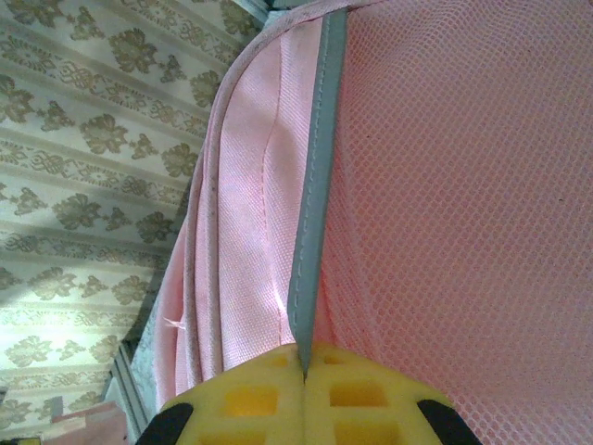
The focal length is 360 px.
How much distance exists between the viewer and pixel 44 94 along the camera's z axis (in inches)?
20.62

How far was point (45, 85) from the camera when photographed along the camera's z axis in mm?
521

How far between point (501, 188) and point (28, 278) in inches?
28.42

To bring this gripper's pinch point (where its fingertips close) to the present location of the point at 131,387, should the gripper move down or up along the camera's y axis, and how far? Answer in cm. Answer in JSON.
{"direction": "down", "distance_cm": 27.9}

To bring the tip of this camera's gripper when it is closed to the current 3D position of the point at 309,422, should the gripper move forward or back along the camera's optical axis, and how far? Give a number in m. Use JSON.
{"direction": "back", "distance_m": 0.036}

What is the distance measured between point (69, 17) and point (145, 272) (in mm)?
452

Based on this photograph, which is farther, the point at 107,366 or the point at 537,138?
the point at 107,366

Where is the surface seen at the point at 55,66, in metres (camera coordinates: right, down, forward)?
(-0.354, -0.226, 0.518)

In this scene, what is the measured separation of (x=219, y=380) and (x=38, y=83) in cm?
61.6

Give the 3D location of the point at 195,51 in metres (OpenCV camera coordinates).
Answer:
(-0.180, -0.295, 0.621)

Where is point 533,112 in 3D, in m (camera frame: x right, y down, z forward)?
(0.095, -0.044, 0.145)

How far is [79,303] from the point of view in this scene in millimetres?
677

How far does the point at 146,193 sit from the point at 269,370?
2.174 ft

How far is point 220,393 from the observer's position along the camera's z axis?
0.067 m

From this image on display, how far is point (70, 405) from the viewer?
0.750 meters

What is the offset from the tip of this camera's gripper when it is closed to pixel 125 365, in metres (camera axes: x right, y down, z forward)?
(-0.351, 0.253, 0.628)

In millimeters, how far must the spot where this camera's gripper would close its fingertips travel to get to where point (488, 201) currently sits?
97

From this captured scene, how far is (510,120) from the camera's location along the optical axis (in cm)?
14.7

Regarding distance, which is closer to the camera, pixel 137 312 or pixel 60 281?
pixel 60 281

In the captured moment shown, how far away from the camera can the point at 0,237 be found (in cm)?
56.1

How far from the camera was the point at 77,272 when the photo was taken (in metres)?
0.651

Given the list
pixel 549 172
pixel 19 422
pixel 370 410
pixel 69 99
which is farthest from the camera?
pixel 19 422

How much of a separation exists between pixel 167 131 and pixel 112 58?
0.139m

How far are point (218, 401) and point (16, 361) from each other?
80.0cm

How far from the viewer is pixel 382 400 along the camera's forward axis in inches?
2.64

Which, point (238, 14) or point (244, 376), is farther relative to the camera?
point (238, 14)

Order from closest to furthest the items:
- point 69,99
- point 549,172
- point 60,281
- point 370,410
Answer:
point 370,410 → point 549,172 → point 69,99 → point 60,281
